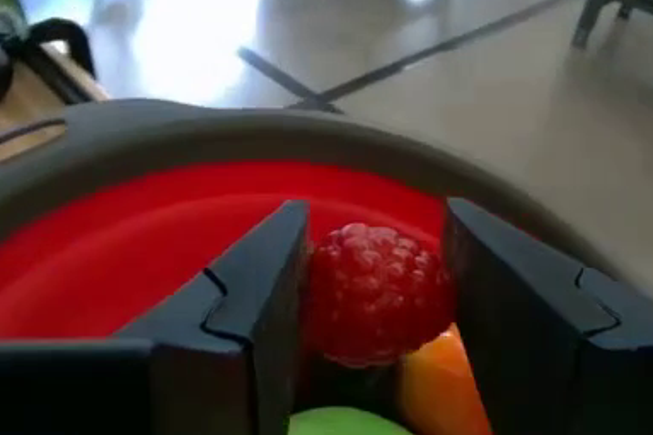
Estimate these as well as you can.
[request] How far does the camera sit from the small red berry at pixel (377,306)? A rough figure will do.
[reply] 0.09 meters
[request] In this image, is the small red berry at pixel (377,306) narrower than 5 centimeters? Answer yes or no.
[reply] yes
